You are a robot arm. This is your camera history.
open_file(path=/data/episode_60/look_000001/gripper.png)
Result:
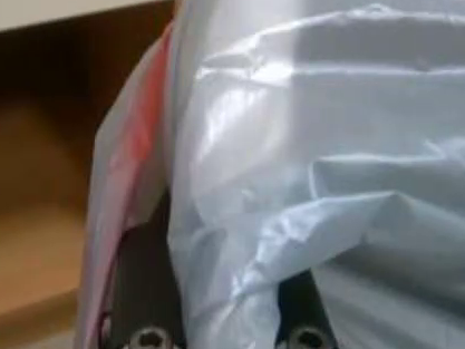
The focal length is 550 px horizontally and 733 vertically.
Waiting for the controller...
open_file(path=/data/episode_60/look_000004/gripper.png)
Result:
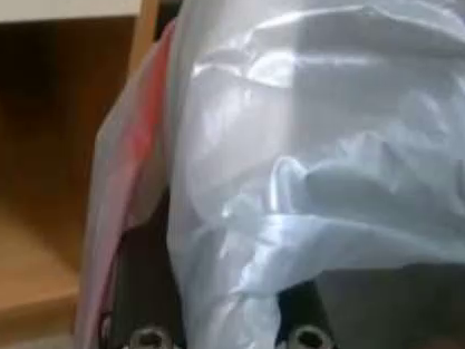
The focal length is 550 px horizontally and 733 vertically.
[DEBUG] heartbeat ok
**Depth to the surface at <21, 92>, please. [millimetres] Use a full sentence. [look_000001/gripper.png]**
The camera sees the surface at <21, 92> at a depth of 558 mm.

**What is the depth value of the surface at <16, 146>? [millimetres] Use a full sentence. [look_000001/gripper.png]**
In camera coordinates, the surface at <16, 146> has a depth of 516 mm.

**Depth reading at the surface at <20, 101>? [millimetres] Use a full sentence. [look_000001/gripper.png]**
The estimated depth of the surface at <20, 101> from the camera is 550 mm.

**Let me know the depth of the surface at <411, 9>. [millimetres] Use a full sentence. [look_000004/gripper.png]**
The distance between the camera and the surface at <411, 9> comes out to 145 mm.

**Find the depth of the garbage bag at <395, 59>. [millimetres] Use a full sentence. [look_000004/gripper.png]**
The garbage bag at <395, 59> appears at a camera distance of 145 mm.

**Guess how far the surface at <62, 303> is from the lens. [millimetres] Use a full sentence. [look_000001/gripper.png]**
In camera coordinates, the surface at <62, 303> has a depth of 453 mm.

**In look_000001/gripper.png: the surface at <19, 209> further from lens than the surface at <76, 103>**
Nope

